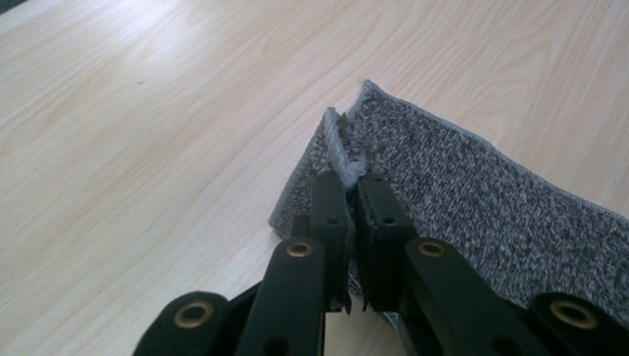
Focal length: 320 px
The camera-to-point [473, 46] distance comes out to 29 centimetres.
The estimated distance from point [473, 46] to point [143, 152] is 29 centimetres.
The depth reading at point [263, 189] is 22 centimetres.
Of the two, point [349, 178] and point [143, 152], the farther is point [143, 152].
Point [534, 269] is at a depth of 21 centimetres.
